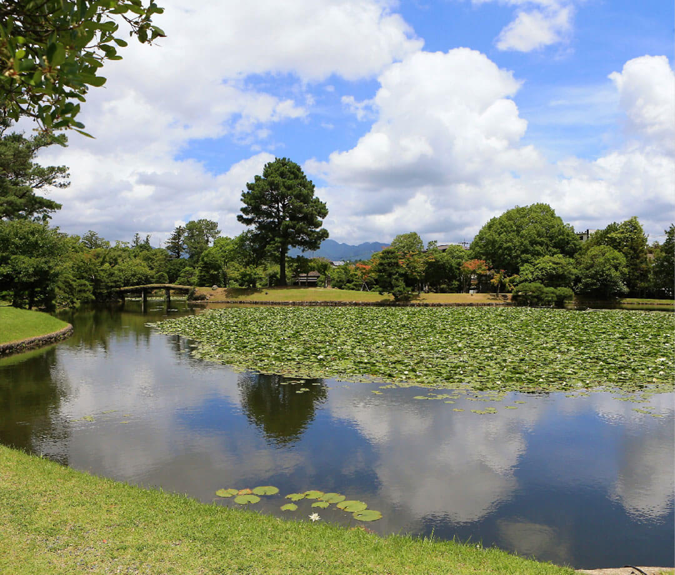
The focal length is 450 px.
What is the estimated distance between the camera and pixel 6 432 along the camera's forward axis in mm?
8766

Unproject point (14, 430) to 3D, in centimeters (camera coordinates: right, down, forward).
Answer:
(-640, 284, 885)

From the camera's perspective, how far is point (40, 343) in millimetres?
19797

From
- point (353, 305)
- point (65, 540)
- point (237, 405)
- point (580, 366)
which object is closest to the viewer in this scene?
point (65, 540)

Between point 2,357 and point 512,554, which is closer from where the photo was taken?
point 512,554

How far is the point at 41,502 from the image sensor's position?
16.3ft

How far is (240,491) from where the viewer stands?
6.24 m

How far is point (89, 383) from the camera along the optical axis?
42.3 ft

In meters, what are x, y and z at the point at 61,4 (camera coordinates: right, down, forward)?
(-1.82, -1.87, 2.95)

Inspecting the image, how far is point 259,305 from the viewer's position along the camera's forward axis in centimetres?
4412

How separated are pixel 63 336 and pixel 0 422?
14.7 metres

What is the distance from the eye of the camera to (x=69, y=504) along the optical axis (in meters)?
4.97

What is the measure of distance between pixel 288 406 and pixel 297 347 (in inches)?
258

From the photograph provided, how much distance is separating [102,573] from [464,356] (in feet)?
42.5

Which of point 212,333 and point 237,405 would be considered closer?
point 237,405

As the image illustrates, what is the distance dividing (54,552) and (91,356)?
49.9ft

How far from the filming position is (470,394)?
435 inches

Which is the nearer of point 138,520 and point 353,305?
point 138,520

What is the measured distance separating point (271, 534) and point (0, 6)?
502 centimetres

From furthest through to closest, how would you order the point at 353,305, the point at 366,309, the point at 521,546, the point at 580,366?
the point at 353,305
the point at 366,309
the point at 580,366
the point at 521,546

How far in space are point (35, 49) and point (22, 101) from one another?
401mm

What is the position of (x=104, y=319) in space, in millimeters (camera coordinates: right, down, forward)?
(-17009, 2352, 32625)

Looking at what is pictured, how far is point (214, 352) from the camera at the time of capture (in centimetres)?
1728
